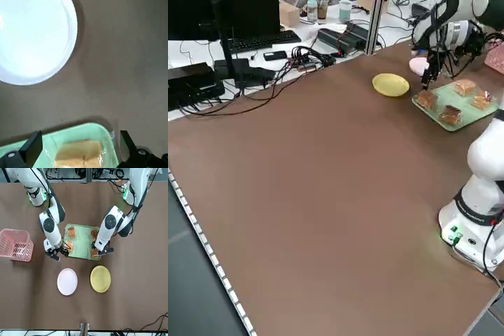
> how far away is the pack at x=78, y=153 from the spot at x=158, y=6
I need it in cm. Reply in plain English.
Straight-line distance, the spot at x=158, y=6 to the pack at x=78, y=153: 27.3 centimeters.
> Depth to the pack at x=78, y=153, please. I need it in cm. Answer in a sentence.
The camera's distance to the pack at x=78, y=153 comes out to 21.8 centimeters.
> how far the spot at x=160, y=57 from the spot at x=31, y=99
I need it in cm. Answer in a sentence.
The vector from the spot at x=160, y=57 to the spot at x=31, y=99 has a length of 23.4 centimeters.
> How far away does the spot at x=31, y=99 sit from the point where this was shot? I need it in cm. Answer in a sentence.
The z-distance from the camera to the spot at x=31, y=99 is 24.5 centimeters.
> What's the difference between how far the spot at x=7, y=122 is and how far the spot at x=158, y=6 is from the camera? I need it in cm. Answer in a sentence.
With the spot at x=158, y=6 set to zero depth, the spot at x=7, y=122 sits at 3.7 centimeters.
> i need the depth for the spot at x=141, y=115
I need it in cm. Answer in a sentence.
The spot at x=141, y=115 has a depth from the camera of 23.2 centimeters.
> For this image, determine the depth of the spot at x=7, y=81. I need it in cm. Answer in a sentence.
The depth of the spot at x=7, y=81 is 22.7 centimeters.
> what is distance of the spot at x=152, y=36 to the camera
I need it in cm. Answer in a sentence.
The scene depth at the spot at x=152, y=36 is 22.0 centimeters.
